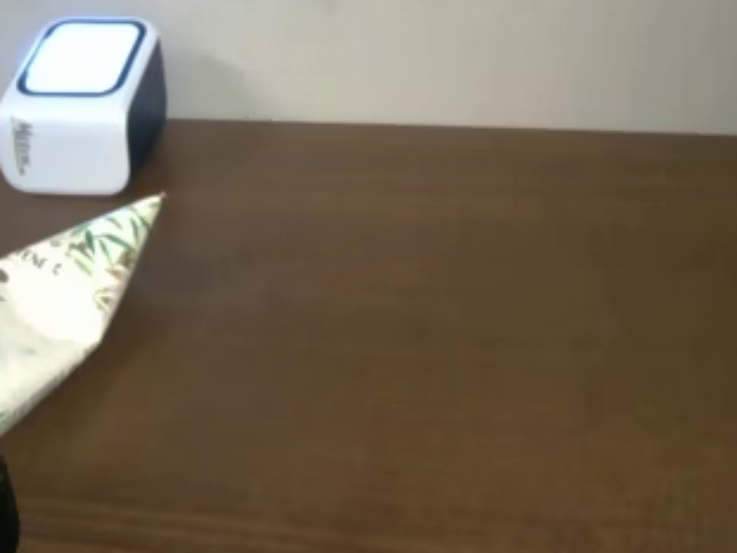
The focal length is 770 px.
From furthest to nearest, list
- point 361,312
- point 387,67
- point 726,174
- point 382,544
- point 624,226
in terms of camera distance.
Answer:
point 387,67 → point 726,174 → point 624,226 → point 361,312 → point 382,544

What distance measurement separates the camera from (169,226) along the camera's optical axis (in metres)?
0.49

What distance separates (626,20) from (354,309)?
0.33 metres

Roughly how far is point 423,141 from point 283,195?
0.438 feet

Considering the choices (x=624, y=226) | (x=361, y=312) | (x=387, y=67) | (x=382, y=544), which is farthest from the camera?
(x=387, y=67)

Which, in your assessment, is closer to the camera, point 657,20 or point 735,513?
point 735,513

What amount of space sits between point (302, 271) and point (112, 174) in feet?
0.53

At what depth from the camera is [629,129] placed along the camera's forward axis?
2.011 ft

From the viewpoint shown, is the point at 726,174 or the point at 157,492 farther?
the point at 726,174

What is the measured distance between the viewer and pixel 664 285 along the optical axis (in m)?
0.43

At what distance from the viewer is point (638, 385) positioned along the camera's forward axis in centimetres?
36.5

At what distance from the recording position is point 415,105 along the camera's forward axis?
618 mm

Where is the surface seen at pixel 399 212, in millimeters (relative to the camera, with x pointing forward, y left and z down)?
(506, -21, -43)

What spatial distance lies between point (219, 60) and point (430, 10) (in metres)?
0.17

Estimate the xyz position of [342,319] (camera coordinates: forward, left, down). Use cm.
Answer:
(41.0, 1.3, 2.2)

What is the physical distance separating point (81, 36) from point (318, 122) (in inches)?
7.54

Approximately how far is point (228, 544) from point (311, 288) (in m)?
0.17

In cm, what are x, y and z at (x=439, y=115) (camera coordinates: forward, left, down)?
(62.0, -5.8, -13.2)

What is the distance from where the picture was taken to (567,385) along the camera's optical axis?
366 mm

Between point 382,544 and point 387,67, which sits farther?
point 387,67

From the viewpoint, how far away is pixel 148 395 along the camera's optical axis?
14.30 inches

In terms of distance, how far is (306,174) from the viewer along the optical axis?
550 mm

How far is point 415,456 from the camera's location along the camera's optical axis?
331 millimetres
